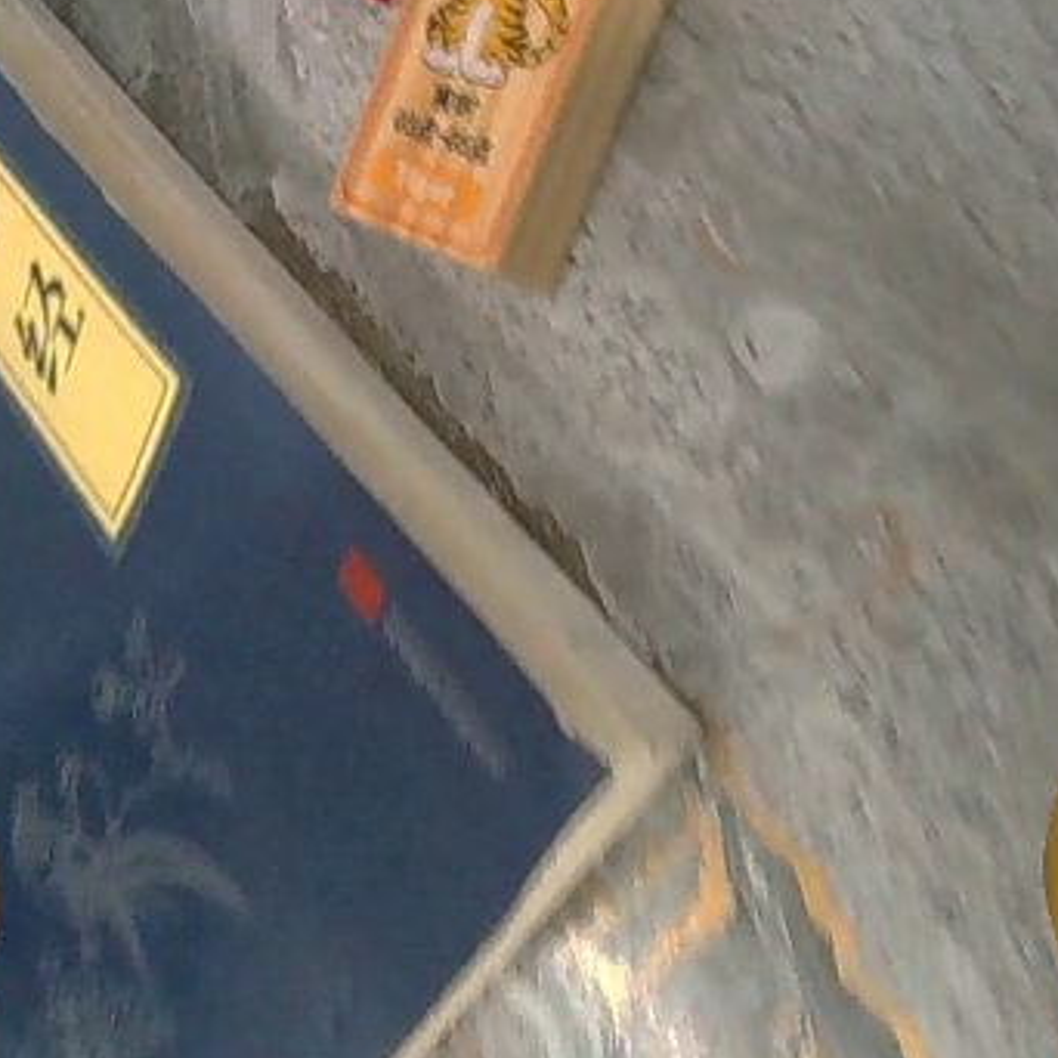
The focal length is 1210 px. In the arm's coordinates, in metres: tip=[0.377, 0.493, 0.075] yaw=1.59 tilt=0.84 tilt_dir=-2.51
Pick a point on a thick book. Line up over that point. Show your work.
Thick book: at (100, 542)
Spot straight below the gripper: (758, 767)
Error right in the picture ≈ -0.093 m
Error up in the picture ≈ 0.029 m
Picture right, in the arm's axes = (cos(yaw), sin(yaw)) = (cos(1.59), sin(1.59)) = (-0.019, 1.000)
Picture up, in the arm's axes = (-sin(yaw), cos(yaw)) = (-1.000, -0.019)
Move = error right × picture right + error up × picture up = -0.093 × (-0.019, 1.000) + 0.029 × (-1.000, -0.019) = (-0.027, -0.094) m
Target = tip + move = (0.377, 0.493) + (-0.027, -0.094) = (0.350, 0.399) m
Length of the move = √((-0.027)² + (-0.094)²) = 0.098 m
Lined up to begin with (within 0.02 m)? 0.098 ≥ 0.02, so no
